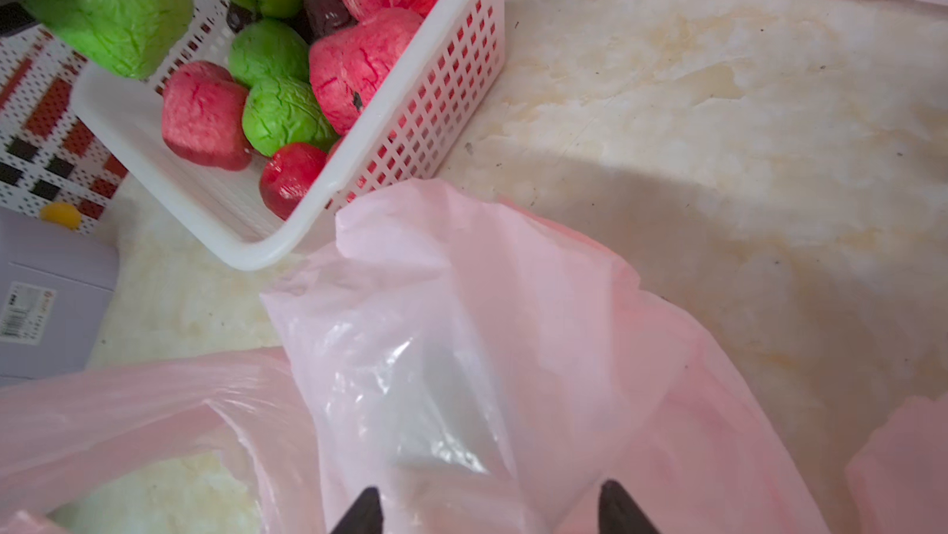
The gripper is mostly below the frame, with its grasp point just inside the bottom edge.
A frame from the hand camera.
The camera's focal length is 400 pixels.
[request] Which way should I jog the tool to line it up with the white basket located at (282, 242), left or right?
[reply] Easy: left.
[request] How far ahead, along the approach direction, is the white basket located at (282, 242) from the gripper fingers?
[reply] The white basket located at (282, 242): 5.0 inches.
